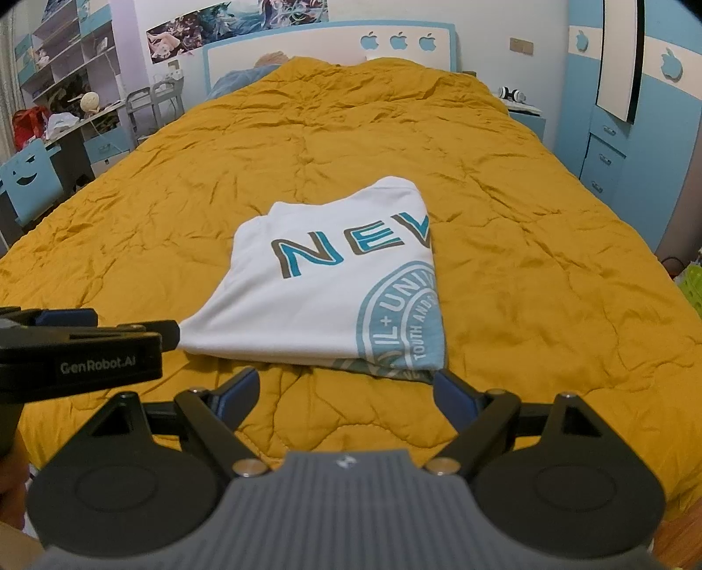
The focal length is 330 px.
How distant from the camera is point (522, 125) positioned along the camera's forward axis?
1003mm

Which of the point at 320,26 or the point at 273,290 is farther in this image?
the point at 320,26

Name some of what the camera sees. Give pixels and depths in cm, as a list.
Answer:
- nightstand (521, 110): 146.5 cm

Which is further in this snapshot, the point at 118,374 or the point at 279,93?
the point at 279,93

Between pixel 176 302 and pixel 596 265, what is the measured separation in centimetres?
59.5

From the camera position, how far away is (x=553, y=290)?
0.35 metres

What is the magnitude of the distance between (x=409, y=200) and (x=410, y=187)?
0.04m

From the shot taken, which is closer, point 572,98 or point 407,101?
point 407,101

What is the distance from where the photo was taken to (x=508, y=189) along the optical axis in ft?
1.89

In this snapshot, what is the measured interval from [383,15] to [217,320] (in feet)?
6.96

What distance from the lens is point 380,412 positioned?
260 mm

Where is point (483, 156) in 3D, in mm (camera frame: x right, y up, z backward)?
(332, 341, -712)

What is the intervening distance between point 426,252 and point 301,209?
226 millimetres

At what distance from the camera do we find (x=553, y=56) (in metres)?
1.44

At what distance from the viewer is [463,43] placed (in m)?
1.52

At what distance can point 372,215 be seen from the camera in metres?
0.46

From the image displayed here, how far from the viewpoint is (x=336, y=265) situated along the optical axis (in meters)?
0.37

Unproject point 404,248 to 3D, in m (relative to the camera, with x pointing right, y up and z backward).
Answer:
(0.063, 0.053, -0.366)
